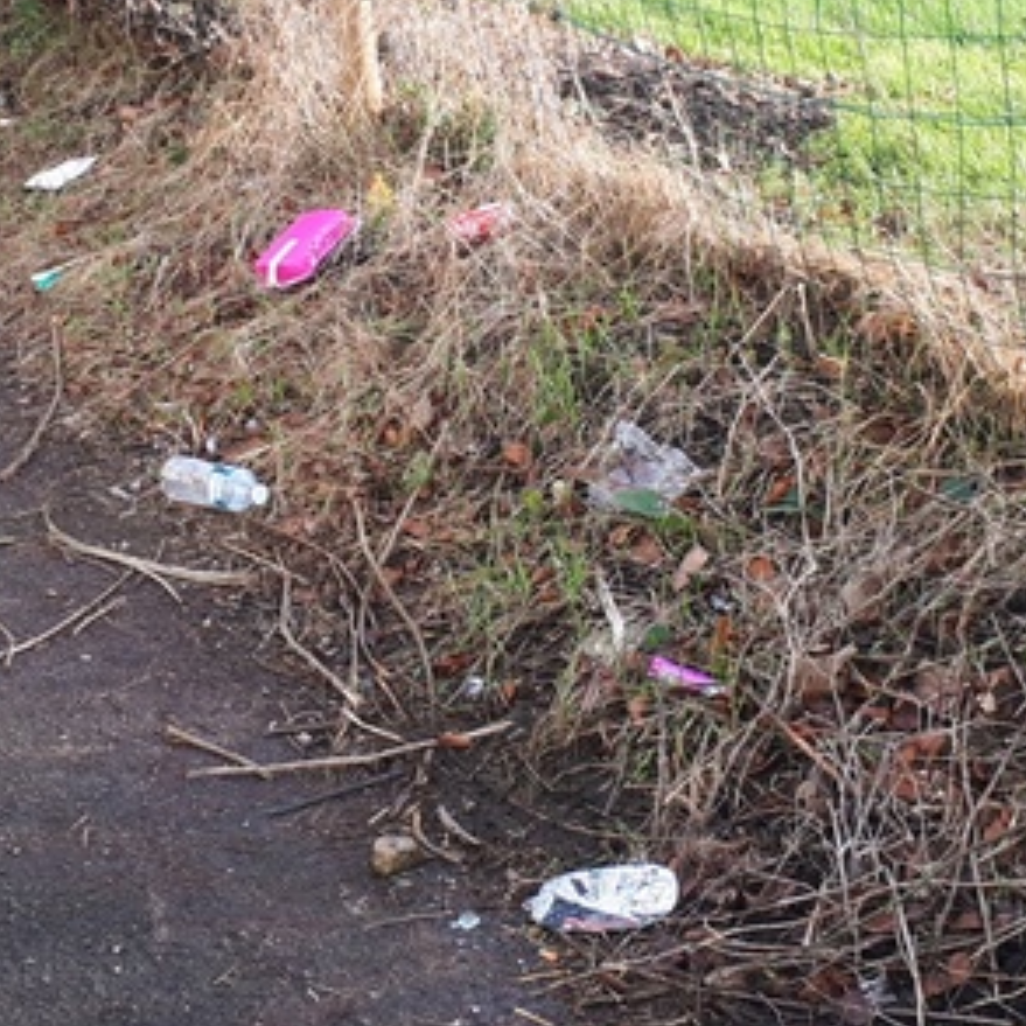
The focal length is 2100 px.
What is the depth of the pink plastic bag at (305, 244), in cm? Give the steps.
Edge pixels: (263, 288), (343, 209)
Physical size ~ 29.0 cm
Apparent size = sqrt((343 - 263)**2 + (288 - 209)**2) = 112 px
Depth = focal length * physical size / apparent size = 2100 * 29.0 / 112 = 543.8 cm
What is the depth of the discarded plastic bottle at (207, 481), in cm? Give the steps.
Edge pixels: (158, 475), (268, 496)
Physical size ~ 25.0 cm
Apparent size = sqrt((268 - 158)**2 + (496 - 475)**2) = 112 px
Depth = focal length * physical size / apparent size = 2100 * 25.0 / 112 = 468.8 cm
